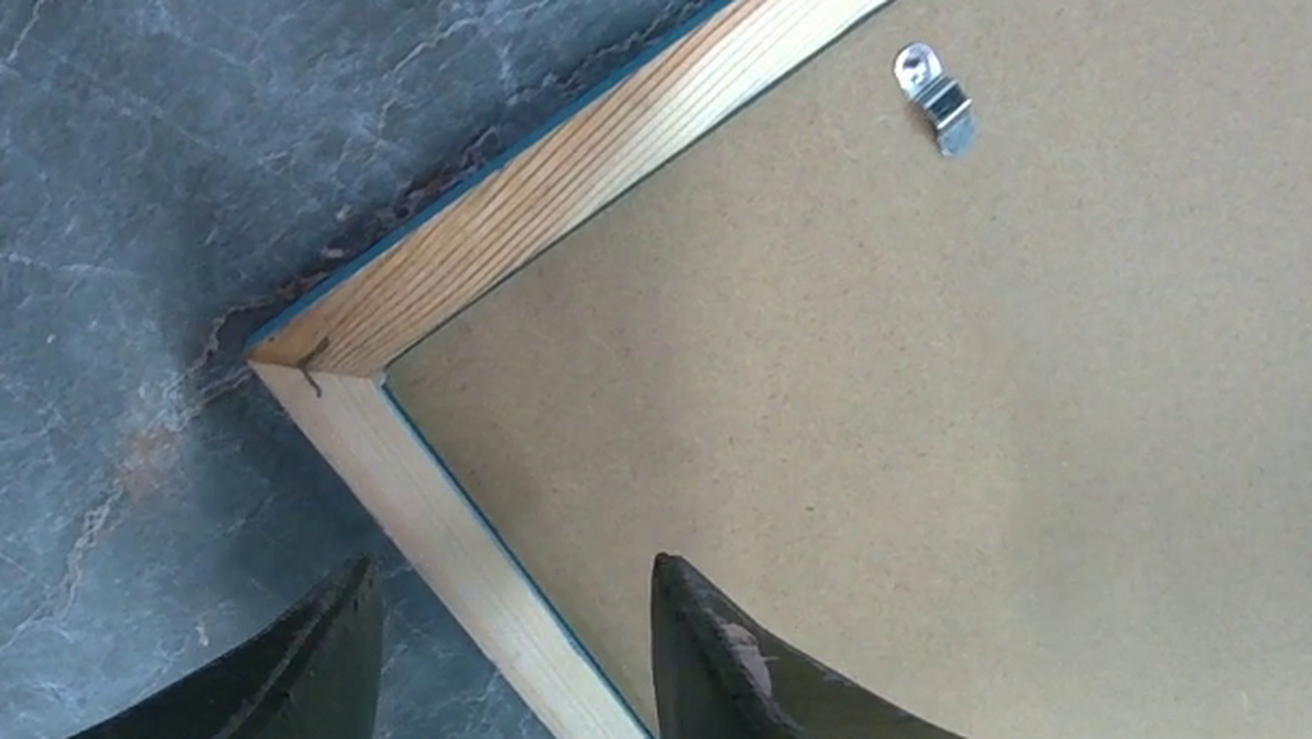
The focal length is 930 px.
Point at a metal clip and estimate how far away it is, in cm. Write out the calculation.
Location: (931, 89)
Edge pixels: (907, 46), (968, 146)
Size in the image = √((968 − 907)² + (146 − 46)²) = 117 px
Actual size ≈ 2.2 cm
Depth = focal length × actual size / size in the image = 930 × 2.2 / 117 = 17.5 cm
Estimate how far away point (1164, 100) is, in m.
0.184
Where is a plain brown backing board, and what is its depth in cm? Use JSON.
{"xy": [996, 395], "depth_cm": 19.5}
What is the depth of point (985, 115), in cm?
17.7
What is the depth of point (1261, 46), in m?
0.186
